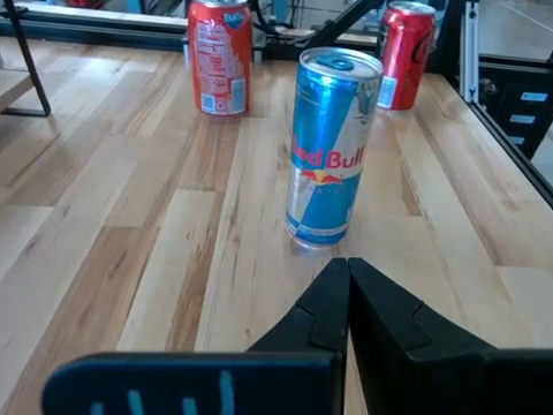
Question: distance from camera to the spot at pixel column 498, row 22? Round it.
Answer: 371 cm

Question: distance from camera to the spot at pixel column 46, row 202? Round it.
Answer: 32 cm

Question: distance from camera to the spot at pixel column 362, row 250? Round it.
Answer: 29 cm

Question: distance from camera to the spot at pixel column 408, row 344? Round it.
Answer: 6 cm

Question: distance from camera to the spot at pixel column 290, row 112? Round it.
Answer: 47 cm

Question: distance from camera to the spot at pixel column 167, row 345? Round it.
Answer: 23 cm

